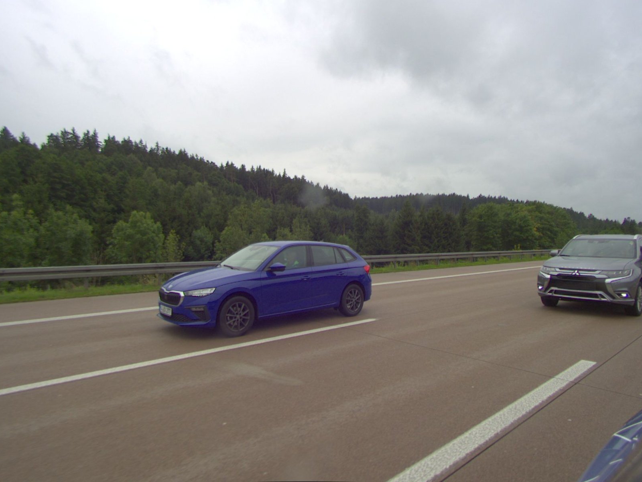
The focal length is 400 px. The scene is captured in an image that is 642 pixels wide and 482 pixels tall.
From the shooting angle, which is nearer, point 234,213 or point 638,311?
point 638,311

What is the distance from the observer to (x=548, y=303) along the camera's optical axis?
9442 millimetres

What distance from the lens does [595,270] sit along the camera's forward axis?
843 cm

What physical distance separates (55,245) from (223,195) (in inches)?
963

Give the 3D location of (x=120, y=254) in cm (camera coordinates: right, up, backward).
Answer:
(-1776, -111, -3469)

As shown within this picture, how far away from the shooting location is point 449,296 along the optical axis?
10.5m

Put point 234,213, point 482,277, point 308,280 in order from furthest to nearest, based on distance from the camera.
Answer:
point 234,213, point 482,277, point 308,280

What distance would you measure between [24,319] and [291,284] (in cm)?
498

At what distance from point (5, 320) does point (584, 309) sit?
1136 centimetres

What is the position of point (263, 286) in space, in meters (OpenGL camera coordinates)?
(-0.93, -0.71, -6.48)

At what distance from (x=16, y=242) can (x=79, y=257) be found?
16.6 ft

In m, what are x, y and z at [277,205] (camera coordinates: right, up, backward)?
(-7.38, 5.85, -67.63)

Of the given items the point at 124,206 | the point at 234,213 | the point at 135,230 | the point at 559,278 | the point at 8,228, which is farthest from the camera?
the point at 124,206

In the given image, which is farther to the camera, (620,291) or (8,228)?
(8,228)

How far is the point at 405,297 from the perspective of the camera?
10.4m

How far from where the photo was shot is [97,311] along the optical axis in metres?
7.95

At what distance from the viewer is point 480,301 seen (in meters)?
9.85

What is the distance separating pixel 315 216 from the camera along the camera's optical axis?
78.6m

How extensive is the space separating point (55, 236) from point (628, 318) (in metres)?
36.2

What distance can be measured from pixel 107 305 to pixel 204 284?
3.07 m

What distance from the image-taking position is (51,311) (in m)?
7.83

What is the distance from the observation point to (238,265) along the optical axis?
7786 millimetres

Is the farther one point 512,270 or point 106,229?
point 106,229
